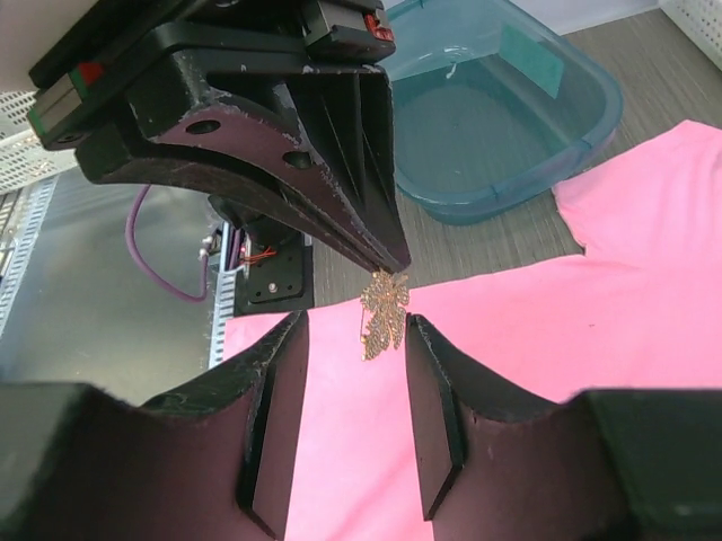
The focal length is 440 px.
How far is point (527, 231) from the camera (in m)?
0.481
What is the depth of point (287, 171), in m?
0.133
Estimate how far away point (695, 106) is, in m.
0.503
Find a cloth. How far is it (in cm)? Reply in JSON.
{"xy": [625, 315], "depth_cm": 41.0}
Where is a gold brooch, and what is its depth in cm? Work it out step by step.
Position in the image: (385, 298)
Opposite edges: (385, 272), (385, 349)
Apparent size = 349 - 272 = 77 px
Physical size ~ 3.3 cm
Distance = focal length * physical size / apparent size = 440 * 3.3 / 77 = 18.9 cm
